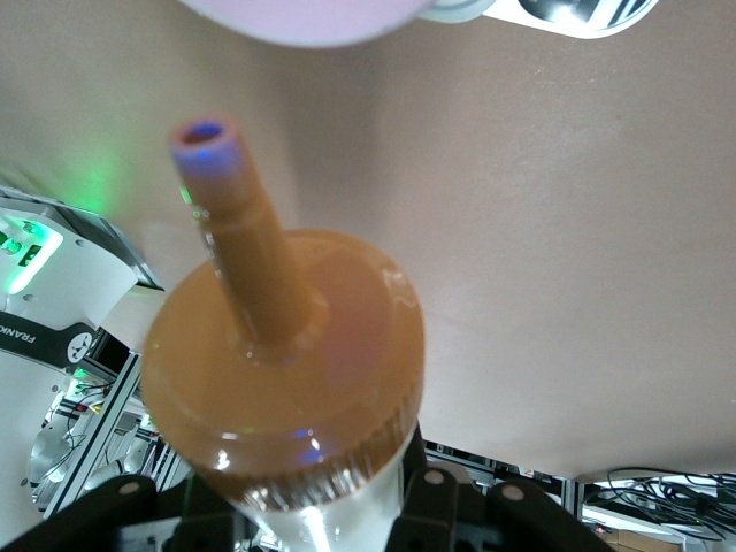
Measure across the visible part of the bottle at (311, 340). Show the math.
Actual size ≈ 5.5 cm
Edge pixels: (154, 321), (422, 354)
Apparent size = √((422 − 154)² + (354 − 321)²) = 270 px
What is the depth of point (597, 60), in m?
0.197
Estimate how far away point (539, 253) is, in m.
0.333
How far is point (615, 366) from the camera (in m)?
0.470
